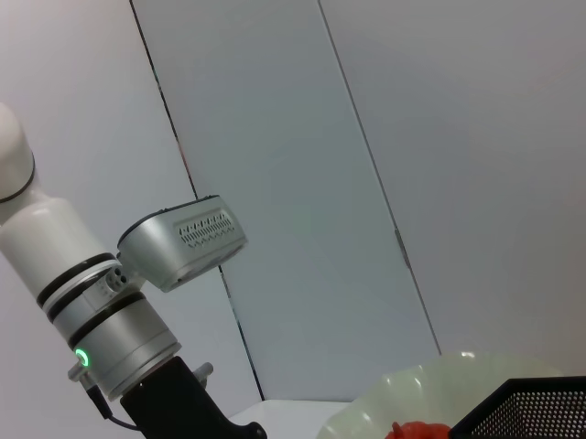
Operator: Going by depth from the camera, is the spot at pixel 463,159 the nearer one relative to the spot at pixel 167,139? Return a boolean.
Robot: true
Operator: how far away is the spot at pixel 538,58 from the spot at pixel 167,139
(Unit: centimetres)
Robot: 65.1 centimeters
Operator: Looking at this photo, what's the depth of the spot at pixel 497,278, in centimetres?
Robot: 57.2 centimeters
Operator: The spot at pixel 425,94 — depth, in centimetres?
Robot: 58.5 centimeters
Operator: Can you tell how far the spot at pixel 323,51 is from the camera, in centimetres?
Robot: 67.8 centimeters
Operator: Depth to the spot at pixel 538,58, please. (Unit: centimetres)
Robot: 49.2 centimeters
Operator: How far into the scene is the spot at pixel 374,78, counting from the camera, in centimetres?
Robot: 62.9 centimeters
